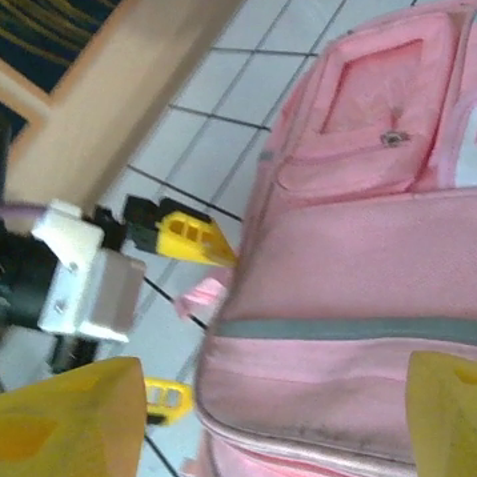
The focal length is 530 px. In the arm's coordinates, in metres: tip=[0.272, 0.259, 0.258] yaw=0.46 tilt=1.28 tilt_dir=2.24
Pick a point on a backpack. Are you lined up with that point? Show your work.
Backpack: at (435, 263)
Going straight down, the gripper lands: below the image
Gap right in the image ≈ -0.002 m
Gap up in the image ≈ 0.106 m
Image right, in the arm's axes = (cos(yaw), sin(yaw)) = (cos(0.46), sin(0.46)) = (0.896, 0.444)
Image up, in the arm's axes = (-sin(yaw), cos(yaw)) = (-0.444, 0.896)
Move = gap right × image right + gap up × image up = -0.002 × (0.896, 0.444) + 0.106 × (-0.444, 0.896) = (-0.049, 0.094) m
Target = tip + move = (0.272, 0.259) + (-0.049, 0.094) = (0.223, 0.353) m
Distance to move = √((-0.049)² + 0.094²) = 0.106 m
Lined up (within 0.02 m)? 0.106 ≥ 0.02, so no
